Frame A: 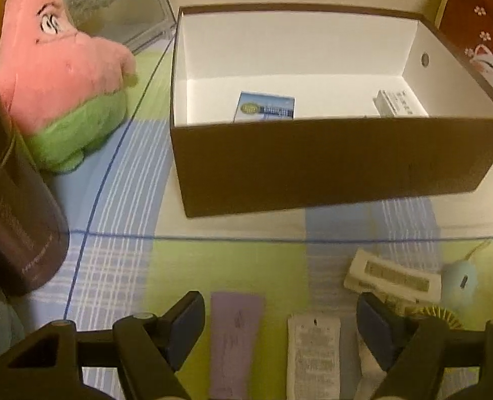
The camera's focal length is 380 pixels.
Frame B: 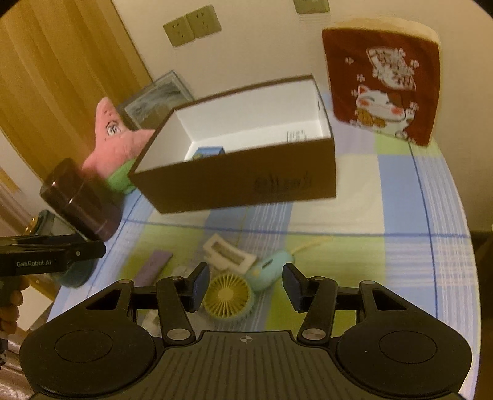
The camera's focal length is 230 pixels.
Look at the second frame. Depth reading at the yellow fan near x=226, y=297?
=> 27.0 centimetres
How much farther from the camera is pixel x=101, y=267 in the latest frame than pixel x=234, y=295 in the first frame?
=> 10.1 centimetres
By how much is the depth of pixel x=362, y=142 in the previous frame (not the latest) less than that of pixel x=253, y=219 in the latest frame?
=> 6.6 centimetres
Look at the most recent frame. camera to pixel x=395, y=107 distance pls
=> 33.6 centimetres
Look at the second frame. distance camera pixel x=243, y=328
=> 27.1 centimetres
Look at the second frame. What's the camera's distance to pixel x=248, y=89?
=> 45.2 centimetres
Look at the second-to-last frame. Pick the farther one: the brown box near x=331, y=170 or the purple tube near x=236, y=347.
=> the brown box
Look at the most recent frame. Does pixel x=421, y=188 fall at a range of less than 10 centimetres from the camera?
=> no
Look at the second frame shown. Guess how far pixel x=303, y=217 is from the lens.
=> 35.0 centimetres
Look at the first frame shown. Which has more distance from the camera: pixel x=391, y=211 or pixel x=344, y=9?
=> pixel x=344, y=9
